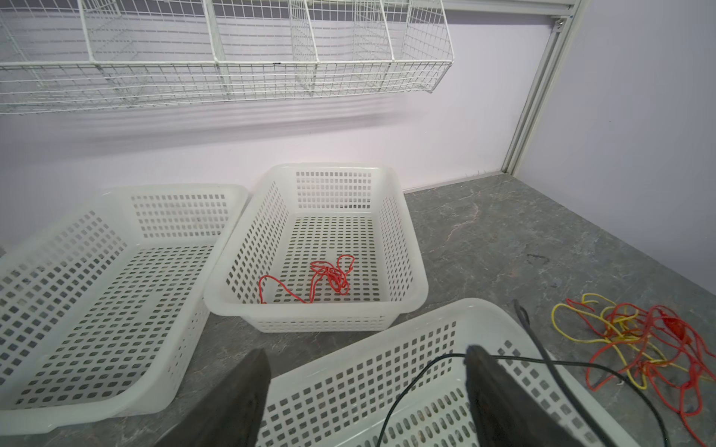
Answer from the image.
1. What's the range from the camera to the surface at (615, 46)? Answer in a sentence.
Along the camera's viewing axis, the surface at (615, 46) is 21.7 in out.
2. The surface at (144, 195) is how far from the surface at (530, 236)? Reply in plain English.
Straight-line distance, the surface at (530, 236) to the surface at (144, 195): 30.5 in.
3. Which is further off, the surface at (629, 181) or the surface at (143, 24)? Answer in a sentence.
Comparing the surface at (629, 181) with the surface at (143, 24), the object at greater depth is the surface at (629, 181).
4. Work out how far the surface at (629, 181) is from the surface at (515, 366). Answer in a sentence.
The surface at (515, 366) lies at a distance from the surface at (629, 181) of about 23.1 in.
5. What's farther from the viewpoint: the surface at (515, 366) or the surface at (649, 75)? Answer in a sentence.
Given the surface at (515, 366) and the surface at (649, 75), the farther one from the lens is the surface at (649, 75).
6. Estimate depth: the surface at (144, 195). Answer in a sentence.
The z-distance from the camera to the surface at (144, 195) is 18.0 in.
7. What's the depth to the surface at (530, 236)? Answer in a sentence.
The camera sees the surface at (530, 236) at a depth of 21.6 in.
